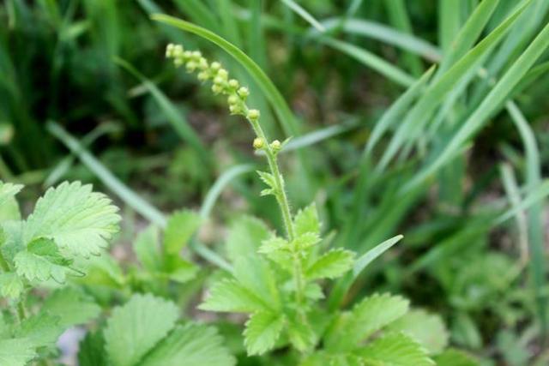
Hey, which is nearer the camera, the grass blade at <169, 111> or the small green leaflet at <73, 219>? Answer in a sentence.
Between the grass blade at <169, 111> and the small green leaflet at <73, 219>, the lens is nearest to the small green leaflet.
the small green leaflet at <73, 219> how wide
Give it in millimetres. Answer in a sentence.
A grasp on the small green leaflet at <73, 219> requires a jaw opening of about 28 mm.
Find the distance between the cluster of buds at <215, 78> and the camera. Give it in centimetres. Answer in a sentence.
Along the camera's viewing axis, the cluster of buds at <215, 78> is 40.2 cm out.
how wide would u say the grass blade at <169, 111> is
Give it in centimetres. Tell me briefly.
The width of the grass blade at <169, 111> is 0.7 cm.
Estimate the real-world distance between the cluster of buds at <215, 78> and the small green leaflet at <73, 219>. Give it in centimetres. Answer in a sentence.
Measured point to point, the cluster of buds at <215, 78> and the small green leaflet at <73, 219> are 7.8 cm apart.
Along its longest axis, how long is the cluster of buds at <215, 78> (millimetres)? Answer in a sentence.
Judging from the image, the cluster of buds at <215, 78> is about 45 mm long.
